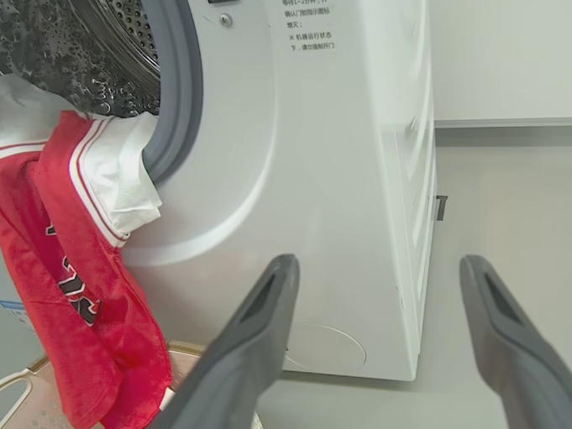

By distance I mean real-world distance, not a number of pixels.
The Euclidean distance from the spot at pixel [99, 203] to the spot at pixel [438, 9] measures 71 cm.
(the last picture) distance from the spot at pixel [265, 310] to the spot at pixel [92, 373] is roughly 44 cm
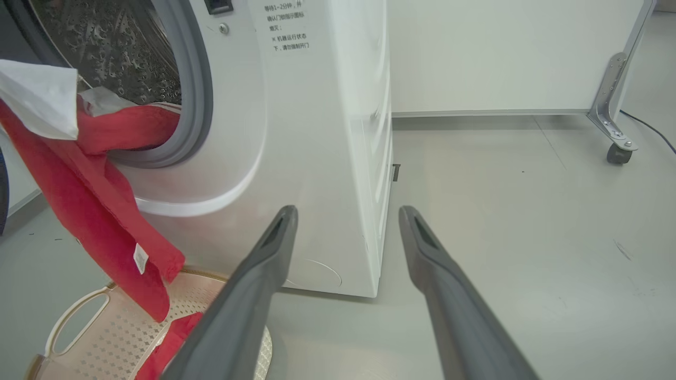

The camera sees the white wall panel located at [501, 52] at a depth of 67 cm.
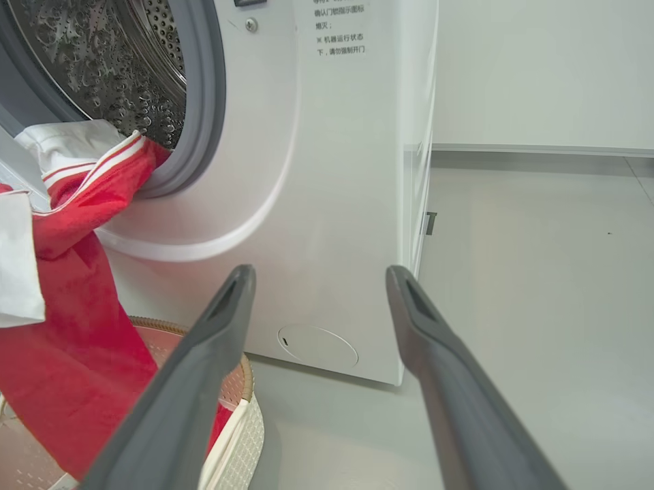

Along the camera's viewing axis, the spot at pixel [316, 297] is 33 cm out.
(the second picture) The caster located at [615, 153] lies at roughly 56 cm from the camera.
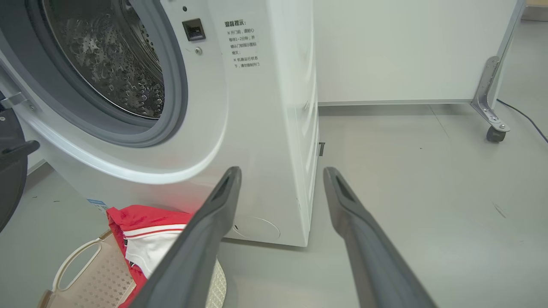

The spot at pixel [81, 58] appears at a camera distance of 47 cm.
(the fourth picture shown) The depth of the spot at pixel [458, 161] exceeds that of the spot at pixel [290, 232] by 21 cm.
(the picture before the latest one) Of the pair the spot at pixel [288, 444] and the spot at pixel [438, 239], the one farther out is the spot at pixel [438, 239].
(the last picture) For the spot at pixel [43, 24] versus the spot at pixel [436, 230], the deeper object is the spot at pixel [436, 230].
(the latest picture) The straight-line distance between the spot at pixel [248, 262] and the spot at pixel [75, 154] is 42 cm.
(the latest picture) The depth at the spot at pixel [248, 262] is 50 cm.
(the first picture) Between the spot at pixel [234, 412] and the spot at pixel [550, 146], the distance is 103 cm.
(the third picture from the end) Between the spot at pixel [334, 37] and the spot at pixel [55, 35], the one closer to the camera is the spot at pixel [334, 37].
